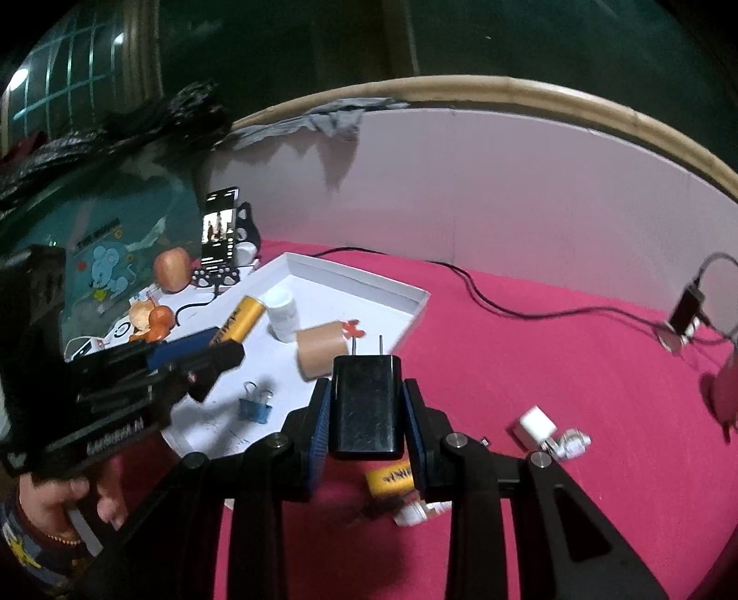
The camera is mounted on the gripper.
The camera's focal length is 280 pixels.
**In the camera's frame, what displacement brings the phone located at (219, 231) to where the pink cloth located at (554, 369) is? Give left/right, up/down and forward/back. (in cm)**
46.3 cm to the right / 20.4 cm down / 17.5 cm back

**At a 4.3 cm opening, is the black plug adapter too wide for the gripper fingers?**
no

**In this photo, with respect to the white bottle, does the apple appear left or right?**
left

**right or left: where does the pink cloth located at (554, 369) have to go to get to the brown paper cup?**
left

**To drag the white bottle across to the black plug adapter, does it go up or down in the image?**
down

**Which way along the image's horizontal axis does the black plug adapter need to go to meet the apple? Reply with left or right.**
left

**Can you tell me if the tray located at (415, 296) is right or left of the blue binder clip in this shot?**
right

